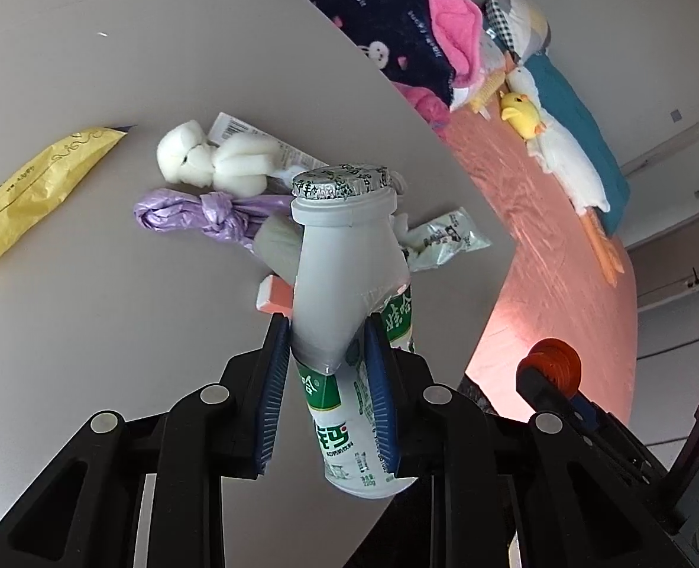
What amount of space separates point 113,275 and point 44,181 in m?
0.07

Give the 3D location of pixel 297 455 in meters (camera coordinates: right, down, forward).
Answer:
(-0.032, 0.111, 0.215)

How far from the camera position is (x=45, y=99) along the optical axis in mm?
164

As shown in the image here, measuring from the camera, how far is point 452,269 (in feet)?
1.14

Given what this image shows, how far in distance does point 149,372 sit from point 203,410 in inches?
5.34

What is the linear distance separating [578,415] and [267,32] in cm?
41.1

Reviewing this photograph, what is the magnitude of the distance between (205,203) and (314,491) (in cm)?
19.5

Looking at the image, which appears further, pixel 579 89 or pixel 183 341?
pixel 579 89

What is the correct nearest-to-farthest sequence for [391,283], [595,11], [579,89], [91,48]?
1. [391,283]
2. [91,48]
3. [595,11]
4. [579,89]

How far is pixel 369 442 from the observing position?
11.5 cm

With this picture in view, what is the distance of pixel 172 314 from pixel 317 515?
16.1cm

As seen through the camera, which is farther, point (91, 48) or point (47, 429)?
point (91, 48)

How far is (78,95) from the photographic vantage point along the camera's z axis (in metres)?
0.18

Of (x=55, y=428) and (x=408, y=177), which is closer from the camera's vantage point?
(x=55, y=428)

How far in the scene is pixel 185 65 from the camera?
0.780ft

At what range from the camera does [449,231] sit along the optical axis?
0.32m

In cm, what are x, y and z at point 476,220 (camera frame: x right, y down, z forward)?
(14.7, -7.0, 39.6)

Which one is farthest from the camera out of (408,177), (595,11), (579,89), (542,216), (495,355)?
(579,89)

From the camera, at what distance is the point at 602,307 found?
1.32m

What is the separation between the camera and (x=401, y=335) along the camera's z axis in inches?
4.75

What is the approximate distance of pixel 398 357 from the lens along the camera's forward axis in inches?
3.78

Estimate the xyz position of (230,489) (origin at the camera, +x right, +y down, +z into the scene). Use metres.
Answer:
(-0.068, 0.124, 0.184)

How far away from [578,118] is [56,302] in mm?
2037
